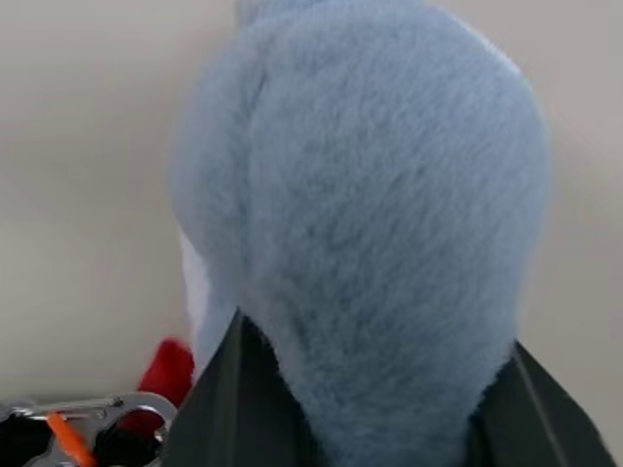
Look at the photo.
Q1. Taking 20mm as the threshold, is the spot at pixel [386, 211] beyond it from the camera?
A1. Yep

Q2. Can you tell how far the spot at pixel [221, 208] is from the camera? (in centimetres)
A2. 7cm

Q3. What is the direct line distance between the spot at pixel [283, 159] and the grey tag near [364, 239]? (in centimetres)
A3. 1cm

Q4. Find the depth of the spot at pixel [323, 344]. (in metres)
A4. 0.06m

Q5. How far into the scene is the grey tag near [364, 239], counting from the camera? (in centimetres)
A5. 6cm

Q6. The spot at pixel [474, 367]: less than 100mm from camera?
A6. Yep

